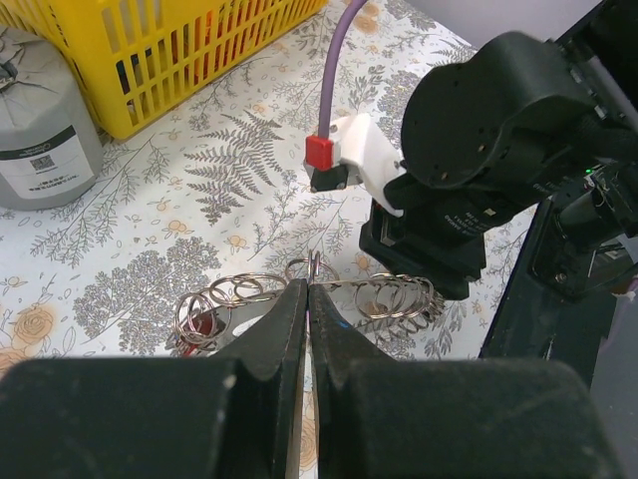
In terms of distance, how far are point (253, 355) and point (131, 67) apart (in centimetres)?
33.5

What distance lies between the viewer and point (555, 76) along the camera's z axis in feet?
0.535

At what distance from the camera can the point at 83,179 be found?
351 mm

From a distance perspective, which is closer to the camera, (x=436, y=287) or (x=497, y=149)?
(x=497, y=149)

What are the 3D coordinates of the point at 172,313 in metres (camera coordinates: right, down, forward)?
(-0.123, 0.063, 0.347)

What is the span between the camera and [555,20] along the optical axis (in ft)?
1.923

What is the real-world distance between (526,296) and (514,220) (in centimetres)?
10.2

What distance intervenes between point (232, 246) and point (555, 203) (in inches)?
16.67

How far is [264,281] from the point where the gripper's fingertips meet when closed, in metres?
0.236

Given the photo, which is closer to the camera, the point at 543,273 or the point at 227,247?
the point at 227,247

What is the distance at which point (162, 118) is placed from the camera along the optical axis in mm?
431

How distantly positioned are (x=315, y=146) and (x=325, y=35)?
0.381 meters

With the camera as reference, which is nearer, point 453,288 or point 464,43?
point 453,288

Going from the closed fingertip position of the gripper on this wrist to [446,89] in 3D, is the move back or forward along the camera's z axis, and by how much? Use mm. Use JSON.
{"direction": "forward", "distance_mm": 27}

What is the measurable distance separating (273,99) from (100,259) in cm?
27.4

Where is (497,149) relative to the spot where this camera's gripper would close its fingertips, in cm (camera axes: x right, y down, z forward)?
(8.1, -5.8, 1.6)

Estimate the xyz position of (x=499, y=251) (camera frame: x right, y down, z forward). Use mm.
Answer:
(225, 10, 464)

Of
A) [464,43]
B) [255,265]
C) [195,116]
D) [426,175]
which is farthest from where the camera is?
[464,43]

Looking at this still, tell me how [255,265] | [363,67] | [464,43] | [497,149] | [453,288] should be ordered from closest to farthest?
[497,149] → [453,288] → [255,265] → [363,67] → [464,43]

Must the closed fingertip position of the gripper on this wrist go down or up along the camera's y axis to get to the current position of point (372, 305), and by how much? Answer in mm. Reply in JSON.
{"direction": "down", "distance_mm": 45}

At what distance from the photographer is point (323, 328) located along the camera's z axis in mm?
95

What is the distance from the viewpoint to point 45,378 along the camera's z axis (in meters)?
0.032

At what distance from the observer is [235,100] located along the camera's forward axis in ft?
1.532

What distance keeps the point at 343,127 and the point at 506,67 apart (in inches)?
4.84

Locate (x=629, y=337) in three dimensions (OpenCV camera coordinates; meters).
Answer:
(0.377, 0.112, 0.457)

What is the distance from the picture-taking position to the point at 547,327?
1.425ft

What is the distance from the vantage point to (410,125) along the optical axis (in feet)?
0.640
